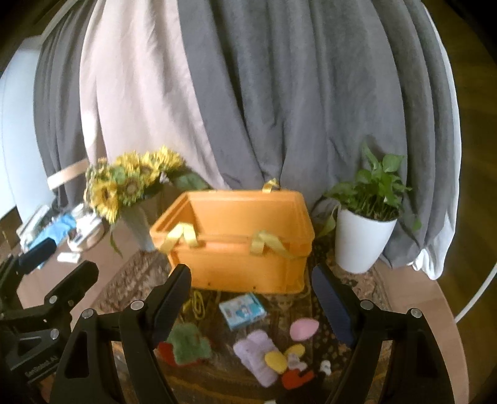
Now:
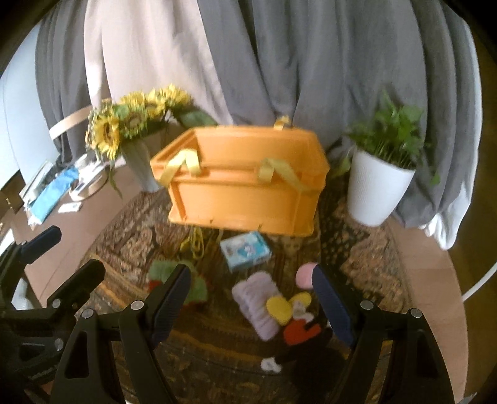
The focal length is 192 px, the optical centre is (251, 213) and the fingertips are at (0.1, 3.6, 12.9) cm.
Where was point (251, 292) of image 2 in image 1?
[251, 348]
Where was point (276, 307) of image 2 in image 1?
[273, 360]
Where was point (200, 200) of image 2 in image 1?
[198, 267]
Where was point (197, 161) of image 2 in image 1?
[194, 234]
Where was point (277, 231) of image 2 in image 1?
[271, 291]
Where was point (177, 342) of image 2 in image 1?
[187, 392]
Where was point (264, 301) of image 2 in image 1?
[262, 355]
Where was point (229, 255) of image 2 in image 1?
[228, 316]
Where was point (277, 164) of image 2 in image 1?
[267, 238]
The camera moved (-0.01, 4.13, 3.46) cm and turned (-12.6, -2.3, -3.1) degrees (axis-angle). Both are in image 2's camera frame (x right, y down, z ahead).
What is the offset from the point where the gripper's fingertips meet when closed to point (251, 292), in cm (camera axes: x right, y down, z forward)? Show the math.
Match in image 1: (251, 348)
Lens distortion: too large to triangulate
Depth ~ 22.2 cm
Right of the camera ~ 0.0 cm
Down from the camera ~ 9.7 cm
From the fingertips = (right, down, depth) - fingertips = (0.0, 9.7, 22.2) - (0.1, 3.6, 12.9) = (-0.1, 6.1, 9.3) cm
Between the fingers? no
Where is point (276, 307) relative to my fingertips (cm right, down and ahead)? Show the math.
Match in image 1: (273, 360)
Lens distortion: too large to triangulate
Depth ~ 20.4 cm
Right of the camera ~ 2.9 cm
Down from the camera ~ 11.0 cm
From the fingertips = (right, down, depth) - fingertips = (2.9, 11.0, 20.4) - (0.1, 3.6, 12.9) = (2.8, 7.4, 7.5) cm
Between the fingers? no
